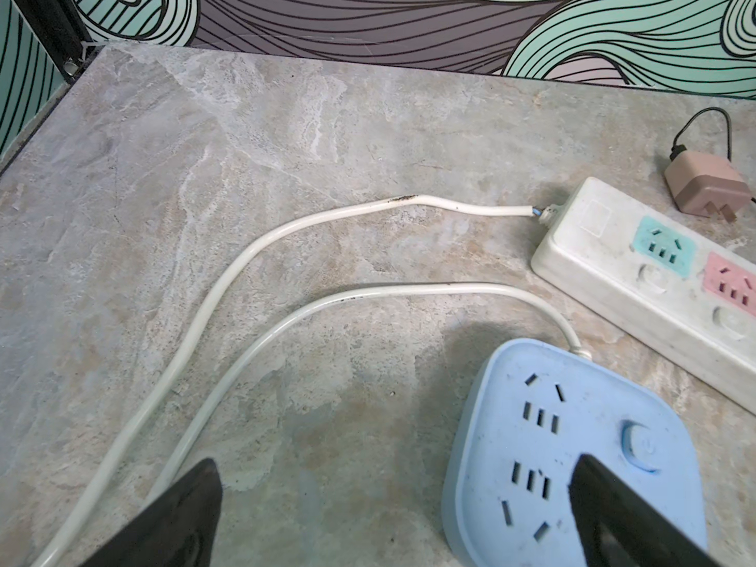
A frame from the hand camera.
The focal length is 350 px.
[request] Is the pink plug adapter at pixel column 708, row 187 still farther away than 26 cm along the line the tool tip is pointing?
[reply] No.
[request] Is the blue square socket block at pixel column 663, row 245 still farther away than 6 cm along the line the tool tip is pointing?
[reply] Yes.
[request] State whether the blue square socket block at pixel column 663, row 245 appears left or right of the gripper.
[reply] Right.
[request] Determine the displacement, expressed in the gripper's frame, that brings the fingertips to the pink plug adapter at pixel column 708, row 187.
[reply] Right: 23.7 cm; up: 2.2 cm; forward: 19.8 cm.
